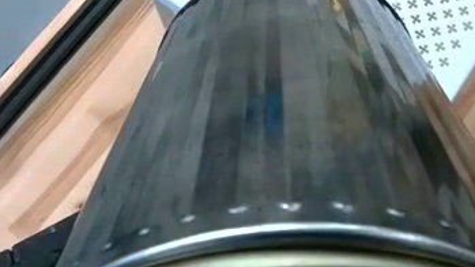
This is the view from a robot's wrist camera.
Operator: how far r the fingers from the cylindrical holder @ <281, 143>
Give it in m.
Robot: around 0.048 metres
